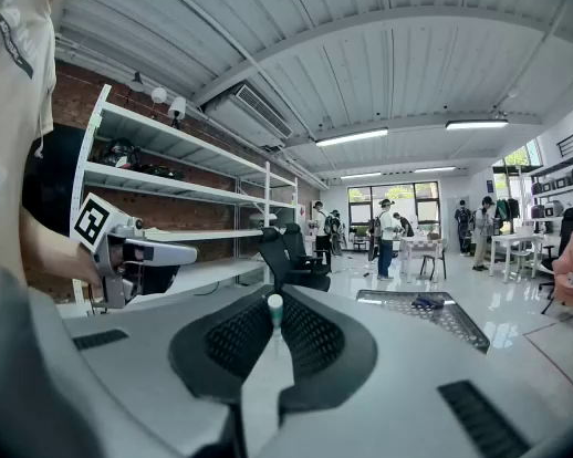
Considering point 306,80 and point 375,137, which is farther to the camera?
point 375,137

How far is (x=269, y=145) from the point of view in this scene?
9.385 feet

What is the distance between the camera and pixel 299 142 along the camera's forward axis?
10.250 feet

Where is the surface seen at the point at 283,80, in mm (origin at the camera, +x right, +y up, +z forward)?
(-28, 1875, 1628)

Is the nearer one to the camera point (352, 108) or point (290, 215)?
point (352, 108)

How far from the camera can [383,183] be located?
5.294m

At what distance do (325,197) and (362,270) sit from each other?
10.217 feet

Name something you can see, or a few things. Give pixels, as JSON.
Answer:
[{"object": "table", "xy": [461, 326]}]

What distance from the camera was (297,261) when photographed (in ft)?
7.937

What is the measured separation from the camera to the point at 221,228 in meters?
2.411

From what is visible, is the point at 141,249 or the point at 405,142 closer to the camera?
the point at 141,249

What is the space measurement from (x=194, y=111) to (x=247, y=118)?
73.3 centimetres

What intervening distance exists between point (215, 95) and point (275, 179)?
5.183ft

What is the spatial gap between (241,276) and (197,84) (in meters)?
2.916

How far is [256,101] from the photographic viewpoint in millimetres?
1733

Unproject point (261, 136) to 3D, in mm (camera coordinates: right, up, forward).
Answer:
(-421, 1548, 2523)

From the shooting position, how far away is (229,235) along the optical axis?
1717 mm

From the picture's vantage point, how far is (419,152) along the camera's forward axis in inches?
131.74
